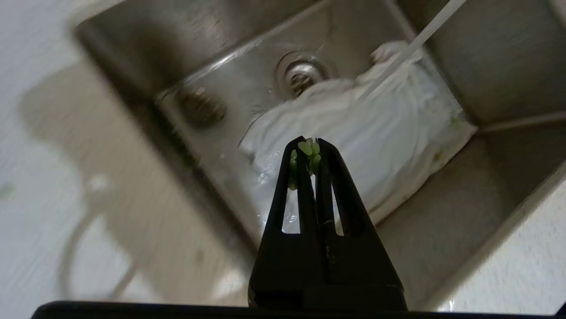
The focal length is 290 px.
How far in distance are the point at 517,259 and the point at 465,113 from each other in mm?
348

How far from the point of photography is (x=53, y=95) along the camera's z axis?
238 mm

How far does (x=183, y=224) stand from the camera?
0.825ft

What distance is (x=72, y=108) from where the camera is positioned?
0.789 ft

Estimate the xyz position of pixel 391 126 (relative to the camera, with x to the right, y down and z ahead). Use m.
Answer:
(0.200, -0.062, 0.527)

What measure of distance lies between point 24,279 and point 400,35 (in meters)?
0.638

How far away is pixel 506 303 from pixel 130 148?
0.403 meters

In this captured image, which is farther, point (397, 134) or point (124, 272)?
point (397, 134)

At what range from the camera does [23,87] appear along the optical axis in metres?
0.233

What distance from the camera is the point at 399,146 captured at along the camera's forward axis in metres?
0.526

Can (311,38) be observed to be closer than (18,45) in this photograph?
No

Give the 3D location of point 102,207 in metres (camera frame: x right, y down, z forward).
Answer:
(-0.151, 0.040, 0.237)

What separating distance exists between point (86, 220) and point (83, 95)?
0.348ft

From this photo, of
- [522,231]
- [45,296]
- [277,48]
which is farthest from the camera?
[277,48]

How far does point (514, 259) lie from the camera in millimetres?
303

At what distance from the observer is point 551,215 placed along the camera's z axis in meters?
0.318

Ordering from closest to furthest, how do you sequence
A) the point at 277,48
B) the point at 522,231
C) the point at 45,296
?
the point at 45,296, the point at 522,231, the point at 277,48

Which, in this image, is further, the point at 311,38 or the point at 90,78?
the point at 311,38

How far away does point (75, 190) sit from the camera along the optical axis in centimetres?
23.4

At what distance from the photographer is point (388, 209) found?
0.505 metres

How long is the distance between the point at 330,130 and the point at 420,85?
0.213 metres

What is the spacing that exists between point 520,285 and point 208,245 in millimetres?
328

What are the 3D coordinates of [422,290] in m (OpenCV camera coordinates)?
(0.154, 0.144, 0.310)
